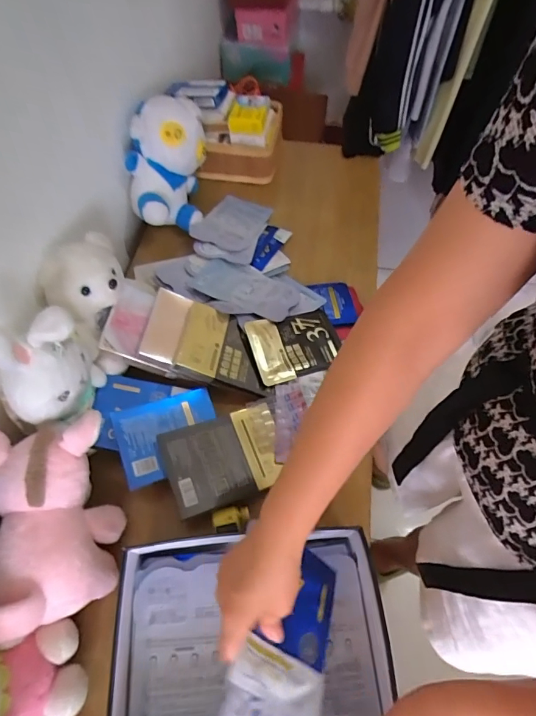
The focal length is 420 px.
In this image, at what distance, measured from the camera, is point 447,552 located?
50.7cm

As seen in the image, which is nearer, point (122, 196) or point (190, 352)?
point (190, 352)

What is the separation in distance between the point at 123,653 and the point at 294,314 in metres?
0.555

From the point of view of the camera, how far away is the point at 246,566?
372 mm

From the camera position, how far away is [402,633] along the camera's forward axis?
3.222ft

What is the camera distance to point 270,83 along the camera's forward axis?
1479mm

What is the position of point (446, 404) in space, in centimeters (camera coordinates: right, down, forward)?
(18.9, 4.9, 44.1)

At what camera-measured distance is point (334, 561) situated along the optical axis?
0.546m

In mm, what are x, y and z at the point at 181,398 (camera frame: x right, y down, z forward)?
(-136, 64, 656)

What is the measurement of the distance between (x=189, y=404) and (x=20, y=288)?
29.8 centimetres

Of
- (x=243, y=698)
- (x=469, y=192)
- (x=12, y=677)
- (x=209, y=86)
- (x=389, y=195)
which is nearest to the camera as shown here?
(x=469, y=192)

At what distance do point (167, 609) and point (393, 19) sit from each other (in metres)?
1.163

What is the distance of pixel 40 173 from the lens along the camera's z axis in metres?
0.809

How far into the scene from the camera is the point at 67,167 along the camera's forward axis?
0.819 meters

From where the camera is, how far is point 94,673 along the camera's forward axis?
0.518m

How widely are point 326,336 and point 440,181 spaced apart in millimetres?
697

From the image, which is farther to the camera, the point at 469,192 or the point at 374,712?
the point at 374,712

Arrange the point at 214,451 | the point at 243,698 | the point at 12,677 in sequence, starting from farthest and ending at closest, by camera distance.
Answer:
the point at 214,451
the point at 12,677
the point at 243,698

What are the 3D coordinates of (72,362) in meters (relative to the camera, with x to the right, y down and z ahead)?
(-0.257, 0.006, 0.546)

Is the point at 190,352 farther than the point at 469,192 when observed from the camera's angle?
Yes

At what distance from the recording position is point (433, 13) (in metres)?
0.876

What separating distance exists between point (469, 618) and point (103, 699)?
0.455 meters

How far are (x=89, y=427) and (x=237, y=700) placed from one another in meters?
0.335
